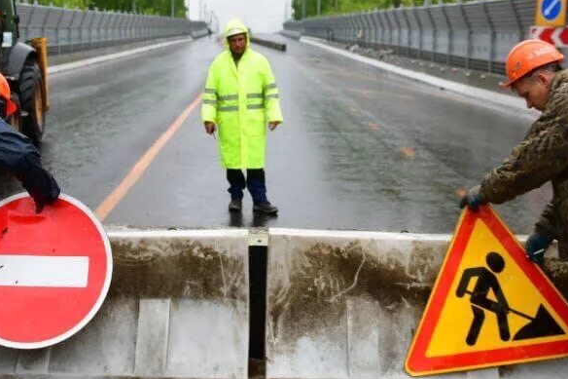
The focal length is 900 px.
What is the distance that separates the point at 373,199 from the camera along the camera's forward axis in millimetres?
9543

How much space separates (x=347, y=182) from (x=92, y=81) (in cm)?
1927

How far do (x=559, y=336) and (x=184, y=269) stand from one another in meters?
1.90

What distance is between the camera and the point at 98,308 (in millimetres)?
4453

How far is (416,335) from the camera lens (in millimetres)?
4532

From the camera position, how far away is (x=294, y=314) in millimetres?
4652

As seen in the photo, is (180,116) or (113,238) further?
(180,116)

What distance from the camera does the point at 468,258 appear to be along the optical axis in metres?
4.56

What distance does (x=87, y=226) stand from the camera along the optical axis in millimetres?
4512

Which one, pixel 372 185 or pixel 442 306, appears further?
pixel 372 185

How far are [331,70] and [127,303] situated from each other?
32592 mm

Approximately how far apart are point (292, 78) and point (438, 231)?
2330 cm

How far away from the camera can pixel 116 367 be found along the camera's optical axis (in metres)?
4.48

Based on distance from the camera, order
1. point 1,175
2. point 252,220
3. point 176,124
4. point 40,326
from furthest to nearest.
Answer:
point 176,124, point 1,175, point 252,220, point 40,326

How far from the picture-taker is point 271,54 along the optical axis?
5582 cm

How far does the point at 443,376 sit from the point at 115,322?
1.65 meters

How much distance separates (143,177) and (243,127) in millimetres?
2852

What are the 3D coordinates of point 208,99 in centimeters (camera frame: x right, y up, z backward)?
(-68, 81, -806)

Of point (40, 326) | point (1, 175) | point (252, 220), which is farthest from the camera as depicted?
point (1, 175)

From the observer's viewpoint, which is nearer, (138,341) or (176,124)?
(138,341)

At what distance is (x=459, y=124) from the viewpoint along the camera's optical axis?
1753 cm

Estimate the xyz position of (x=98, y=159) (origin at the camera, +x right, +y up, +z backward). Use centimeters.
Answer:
(-245, 40, -1182)

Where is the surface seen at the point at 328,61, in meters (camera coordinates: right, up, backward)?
(2.22, 6.43, -45.27)
